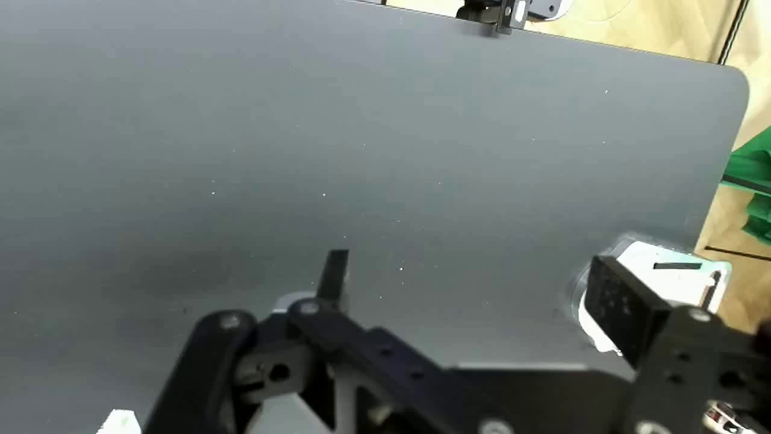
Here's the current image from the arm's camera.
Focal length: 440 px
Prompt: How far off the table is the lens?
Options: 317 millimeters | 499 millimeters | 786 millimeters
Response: 499 millimeters

